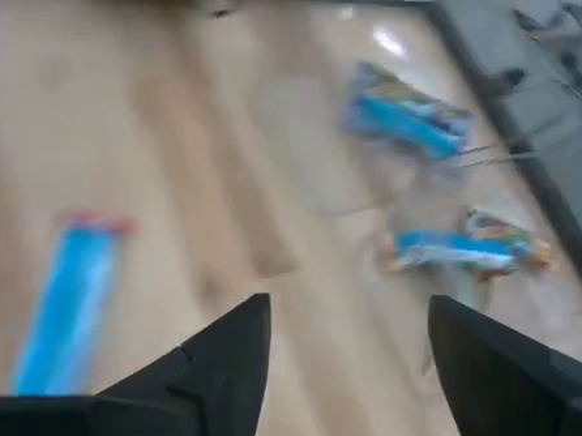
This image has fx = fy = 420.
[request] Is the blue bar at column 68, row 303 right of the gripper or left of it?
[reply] Left
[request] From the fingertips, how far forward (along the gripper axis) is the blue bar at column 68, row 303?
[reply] 11.3 cm
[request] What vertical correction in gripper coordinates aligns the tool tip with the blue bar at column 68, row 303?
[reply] 6.2 cm down
